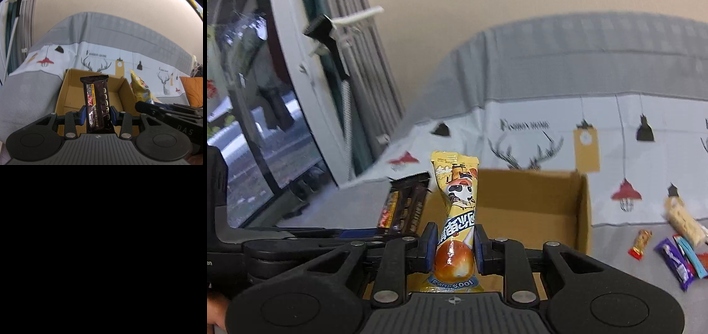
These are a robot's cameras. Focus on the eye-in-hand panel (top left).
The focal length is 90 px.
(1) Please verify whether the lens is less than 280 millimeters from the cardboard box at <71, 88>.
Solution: No.
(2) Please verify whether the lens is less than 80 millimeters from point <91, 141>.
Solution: Yes.
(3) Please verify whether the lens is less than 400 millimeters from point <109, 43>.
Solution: No.
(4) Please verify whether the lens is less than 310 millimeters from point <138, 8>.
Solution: No.
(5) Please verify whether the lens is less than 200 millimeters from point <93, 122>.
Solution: Yes.
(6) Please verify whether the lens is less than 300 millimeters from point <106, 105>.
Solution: Yes.
